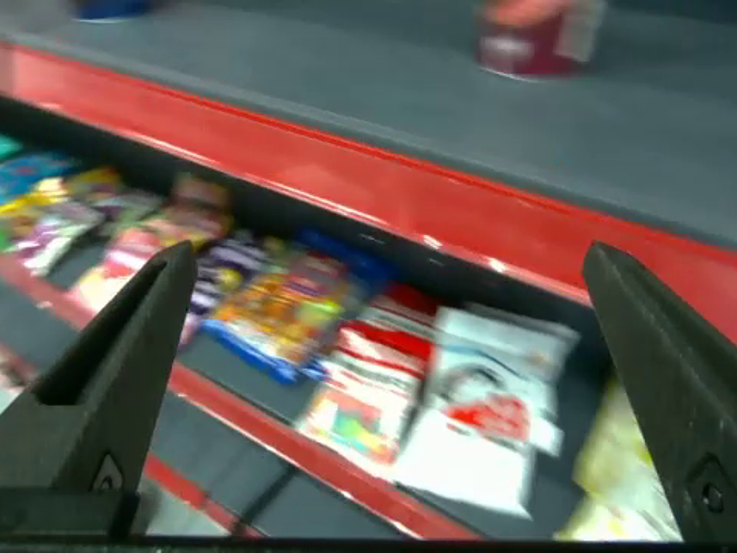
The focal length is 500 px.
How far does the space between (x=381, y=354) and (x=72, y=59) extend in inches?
17.43

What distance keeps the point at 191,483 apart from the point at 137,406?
3.353 ft

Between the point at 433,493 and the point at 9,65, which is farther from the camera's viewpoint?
the point at 433,493

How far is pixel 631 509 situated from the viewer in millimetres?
525

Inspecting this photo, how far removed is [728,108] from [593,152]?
0.11m

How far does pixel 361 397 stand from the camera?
0.61 m

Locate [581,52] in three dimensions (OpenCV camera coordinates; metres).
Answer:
(0.137, -0.144, 0.332)

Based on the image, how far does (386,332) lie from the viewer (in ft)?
2.20

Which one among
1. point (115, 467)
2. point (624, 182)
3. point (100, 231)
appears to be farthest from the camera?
point (100, 231)

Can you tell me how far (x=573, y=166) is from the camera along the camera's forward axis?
0.25 m

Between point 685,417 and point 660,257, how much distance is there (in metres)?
0.16

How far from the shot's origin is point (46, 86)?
0.39 metres

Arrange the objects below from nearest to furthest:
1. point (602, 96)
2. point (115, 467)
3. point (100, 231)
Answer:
point (115, 467) → point (602, 96) → point (100, 231)

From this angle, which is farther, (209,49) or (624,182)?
(209,49)

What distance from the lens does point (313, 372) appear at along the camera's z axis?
65.7 centimetres

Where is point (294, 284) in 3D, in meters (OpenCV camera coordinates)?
(-0.108, 0.013, 0.733)

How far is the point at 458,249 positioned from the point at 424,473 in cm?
38.0

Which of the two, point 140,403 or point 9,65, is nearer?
point 140,403

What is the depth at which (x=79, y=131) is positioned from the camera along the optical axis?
1.04 m

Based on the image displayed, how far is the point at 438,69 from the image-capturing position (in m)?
0.35

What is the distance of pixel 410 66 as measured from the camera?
355 millimetres

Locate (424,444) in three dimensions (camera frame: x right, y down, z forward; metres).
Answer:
(0.063, 0.192, 0.579)

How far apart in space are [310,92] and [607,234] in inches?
7.64
